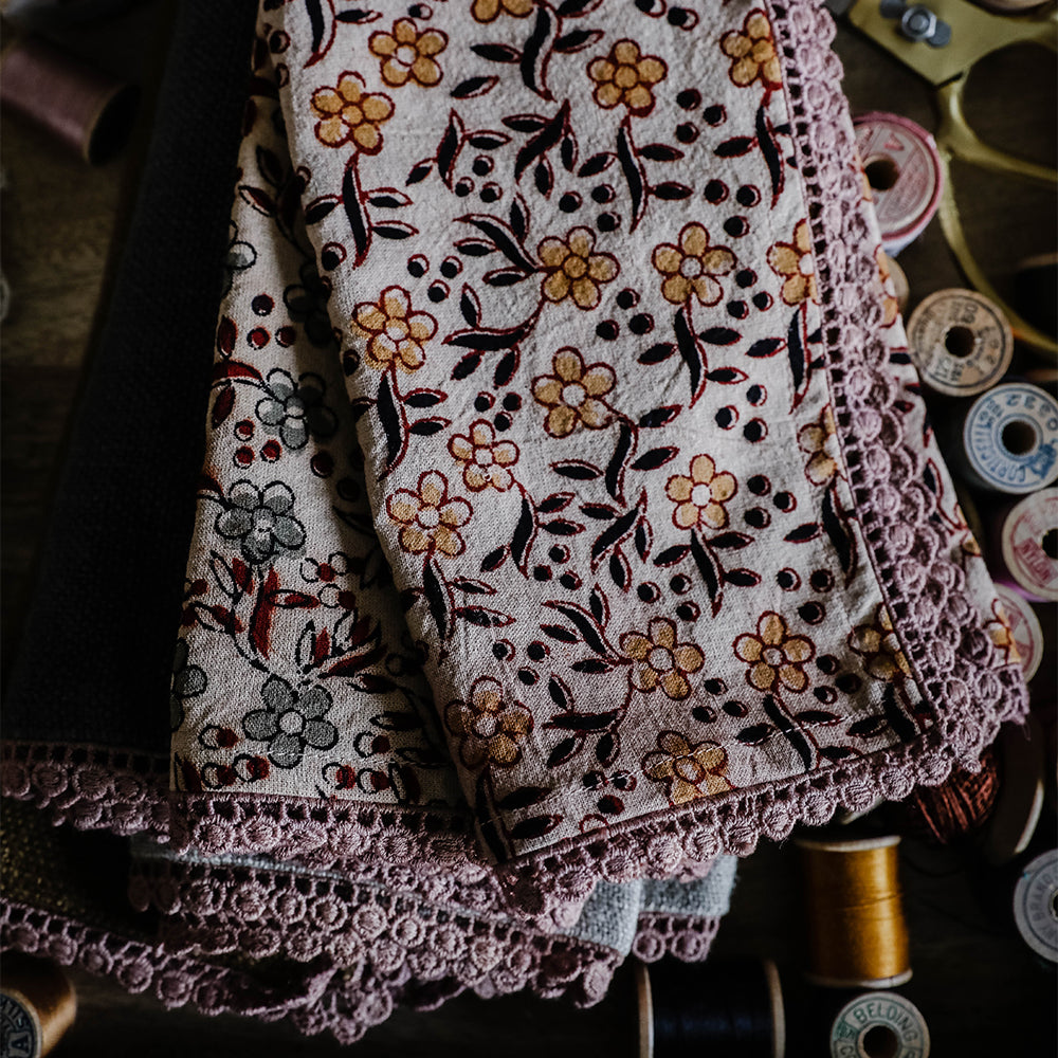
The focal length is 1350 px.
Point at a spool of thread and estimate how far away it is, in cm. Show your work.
Position in the image: (855, 913)
Edges: (843, 841), (865, 987)
Span in pixels = √((865 - 843)² + (987 - 841)²) = 148 px
Real span ≈ 3.6 cm
Distance from the camera = focal length × real span / span in pixels = 1350 × 3.6 / 148 = 32.8 cm
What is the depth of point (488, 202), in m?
0.274
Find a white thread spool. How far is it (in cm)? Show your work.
Position in the image: (899, 176)
Edges: (888, 114), (911, 240)
Span in pixels = √((911 - 888)² + (240 - 114)²) = 128 px
Real span ≈ 3.1 cm
Distance from the camera = focal length × real span / span in pixels = 1350 × 3.1 / 128 = 32.7 cm
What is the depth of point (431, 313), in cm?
27.3
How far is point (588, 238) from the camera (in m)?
0.274
